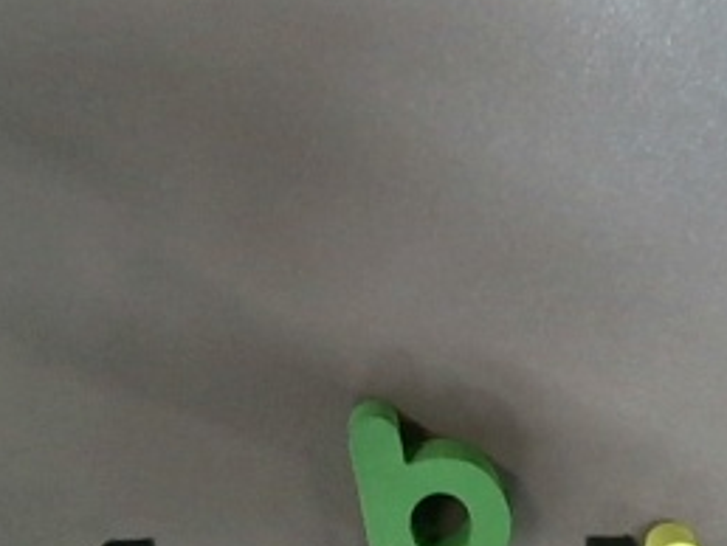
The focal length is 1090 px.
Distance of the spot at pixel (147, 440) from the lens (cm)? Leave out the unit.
22
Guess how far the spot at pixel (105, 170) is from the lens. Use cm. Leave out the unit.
20
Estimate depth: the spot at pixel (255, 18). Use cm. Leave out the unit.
19
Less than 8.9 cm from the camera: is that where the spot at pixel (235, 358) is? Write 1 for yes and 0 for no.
0
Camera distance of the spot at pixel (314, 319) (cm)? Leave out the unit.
21
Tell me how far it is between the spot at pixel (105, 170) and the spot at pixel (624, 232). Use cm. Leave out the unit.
10
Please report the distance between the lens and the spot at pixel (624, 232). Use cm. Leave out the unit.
20
